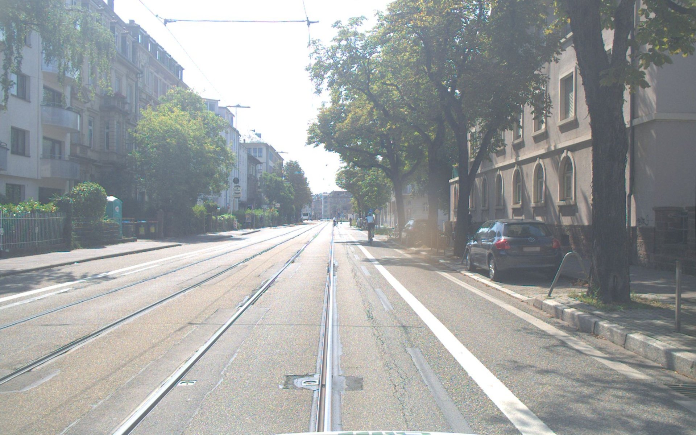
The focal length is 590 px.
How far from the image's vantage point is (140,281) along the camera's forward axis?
14184 mm

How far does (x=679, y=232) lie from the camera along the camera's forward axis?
51.8ft

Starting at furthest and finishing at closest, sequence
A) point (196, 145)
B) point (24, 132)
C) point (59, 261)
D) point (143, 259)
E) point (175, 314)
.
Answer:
point (196, 145), point (24, 132), point (143, 259), point (59, 261), point (175, 314)

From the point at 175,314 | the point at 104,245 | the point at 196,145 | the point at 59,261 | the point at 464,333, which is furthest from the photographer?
the point at 196,145

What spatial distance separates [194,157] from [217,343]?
122ft

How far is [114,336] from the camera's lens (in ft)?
24.5

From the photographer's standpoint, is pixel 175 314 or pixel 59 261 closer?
pixel 175 314

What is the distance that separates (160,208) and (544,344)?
3614cm

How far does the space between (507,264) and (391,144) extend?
26.3 m

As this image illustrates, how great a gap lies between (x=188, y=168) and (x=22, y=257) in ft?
71.8

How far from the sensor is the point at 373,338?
289 inches

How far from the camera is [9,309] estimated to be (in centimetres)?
983

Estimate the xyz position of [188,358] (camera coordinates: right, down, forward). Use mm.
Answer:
(-1787, 1487, 6336)

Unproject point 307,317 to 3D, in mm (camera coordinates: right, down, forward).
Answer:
(-705, 1502, 8881)

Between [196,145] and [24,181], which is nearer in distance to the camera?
[24,181]

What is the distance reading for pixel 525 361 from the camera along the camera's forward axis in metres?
6.50

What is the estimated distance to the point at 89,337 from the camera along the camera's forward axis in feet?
24.4

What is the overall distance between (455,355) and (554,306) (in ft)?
13.9

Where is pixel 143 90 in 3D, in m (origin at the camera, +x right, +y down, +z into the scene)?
(-18.95, -10.61, 52.68)

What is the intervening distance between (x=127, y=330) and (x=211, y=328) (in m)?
1.10

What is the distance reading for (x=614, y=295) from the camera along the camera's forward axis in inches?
383

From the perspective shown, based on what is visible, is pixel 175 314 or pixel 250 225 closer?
pixel 175 314

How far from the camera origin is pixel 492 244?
50.1ft
